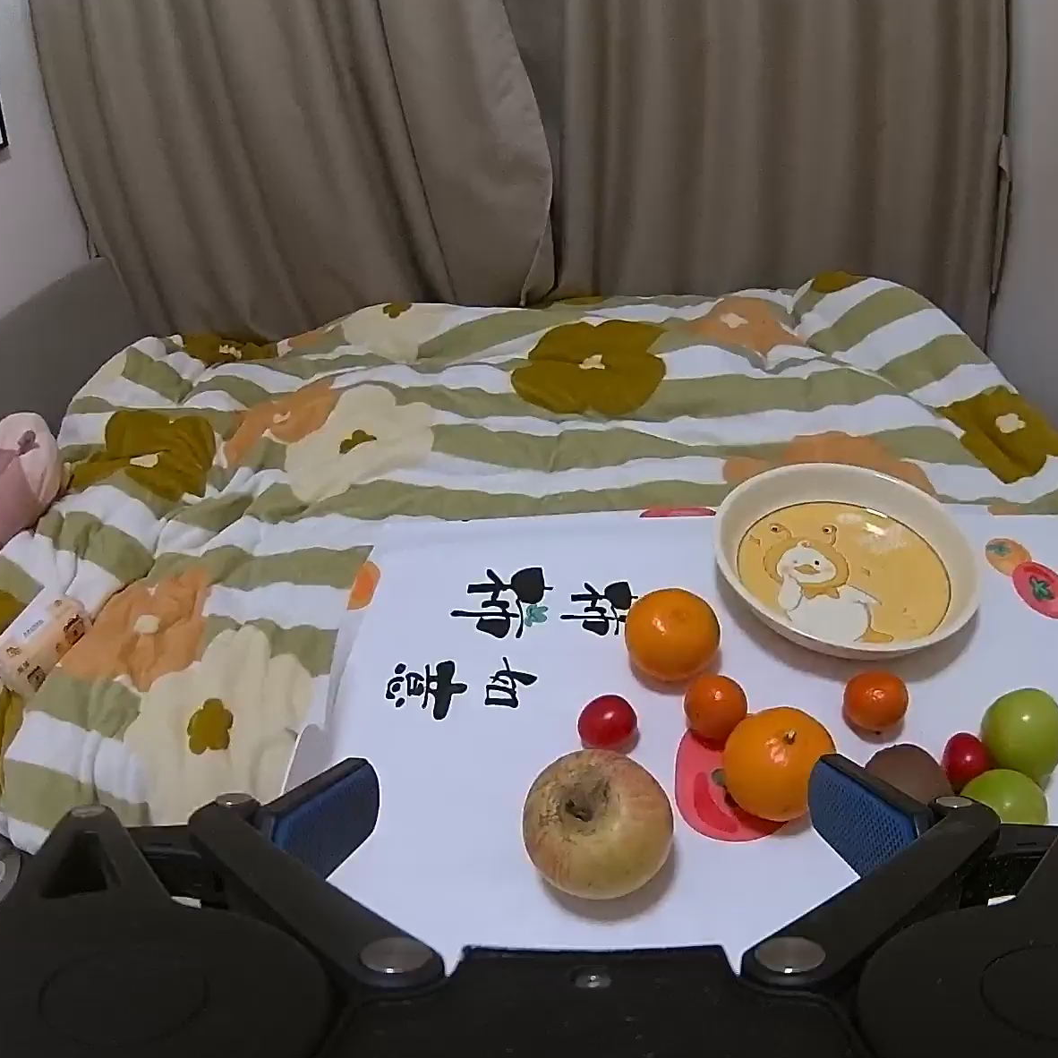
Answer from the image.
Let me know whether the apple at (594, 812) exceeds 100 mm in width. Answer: No.
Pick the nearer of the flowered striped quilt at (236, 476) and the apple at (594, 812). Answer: The apple.
